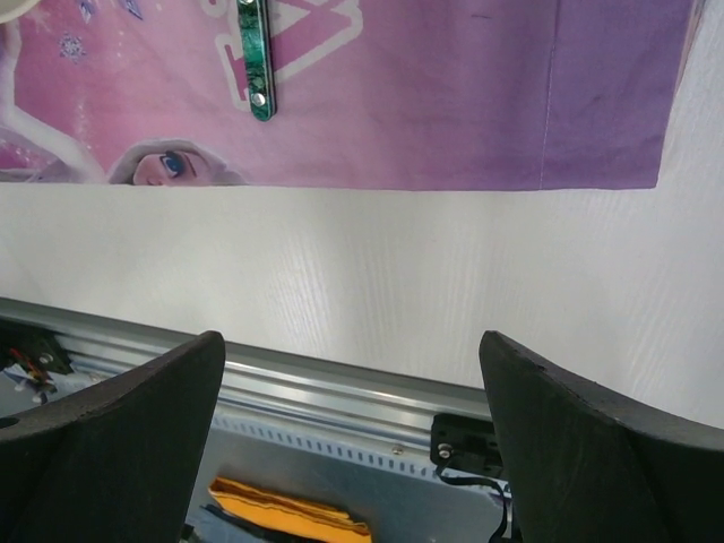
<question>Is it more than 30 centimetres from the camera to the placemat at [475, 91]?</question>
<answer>No.</answer>
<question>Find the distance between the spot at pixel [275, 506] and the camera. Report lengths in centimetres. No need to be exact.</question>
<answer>57 centimetres.</answer>
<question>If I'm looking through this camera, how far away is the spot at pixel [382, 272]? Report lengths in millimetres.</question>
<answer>282 millimetres.</answer>
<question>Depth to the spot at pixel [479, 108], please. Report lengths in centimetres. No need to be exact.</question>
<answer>20 centimetres.</answer>
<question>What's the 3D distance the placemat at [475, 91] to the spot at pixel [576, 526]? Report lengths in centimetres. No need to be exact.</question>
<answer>17 centimetres.</answer>
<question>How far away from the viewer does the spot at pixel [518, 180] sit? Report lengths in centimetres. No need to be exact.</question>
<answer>21 centimetres.</answer>
